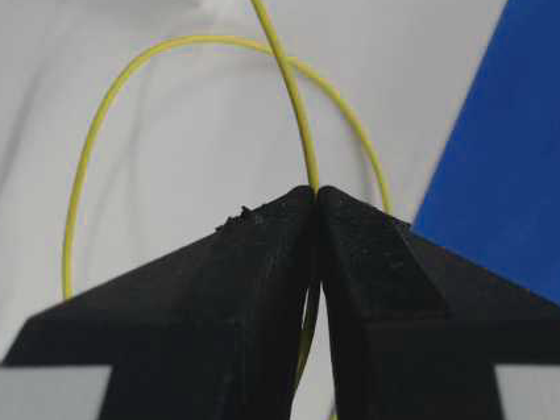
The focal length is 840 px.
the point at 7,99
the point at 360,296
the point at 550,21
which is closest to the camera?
the point at 360,296

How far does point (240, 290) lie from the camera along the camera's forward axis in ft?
0.292

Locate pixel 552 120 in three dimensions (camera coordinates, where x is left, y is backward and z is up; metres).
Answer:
(-0.092, -0.279, 0.030)

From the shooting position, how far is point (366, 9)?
0.836ft

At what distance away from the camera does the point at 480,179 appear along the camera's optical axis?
28.0 cm

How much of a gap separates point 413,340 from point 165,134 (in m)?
0.184

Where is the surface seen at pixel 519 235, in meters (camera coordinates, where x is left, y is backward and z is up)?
(-0.082, -0.284, -0.009)

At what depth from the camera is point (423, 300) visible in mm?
89

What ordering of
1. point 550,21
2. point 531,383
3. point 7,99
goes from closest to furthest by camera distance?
1. point 531,383
2. point 7,99
3. point 550,21

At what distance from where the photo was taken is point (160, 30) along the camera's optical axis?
0.245 meters

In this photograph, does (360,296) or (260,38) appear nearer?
(360,296)

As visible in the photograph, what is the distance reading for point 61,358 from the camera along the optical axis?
74 mm

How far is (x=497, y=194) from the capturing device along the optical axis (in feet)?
0.922

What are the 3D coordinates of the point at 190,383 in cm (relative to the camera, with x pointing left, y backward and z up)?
(0.7, -7.0, -1.4)

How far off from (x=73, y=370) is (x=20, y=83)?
0.185 m

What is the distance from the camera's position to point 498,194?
0.281 meters

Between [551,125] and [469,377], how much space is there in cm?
22.5

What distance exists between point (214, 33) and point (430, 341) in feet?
0.613

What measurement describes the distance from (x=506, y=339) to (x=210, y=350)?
0.026m

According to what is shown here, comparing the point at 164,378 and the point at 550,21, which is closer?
the point at 164,378

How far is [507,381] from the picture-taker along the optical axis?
70 millimetres

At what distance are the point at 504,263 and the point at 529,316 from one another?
0.702ft
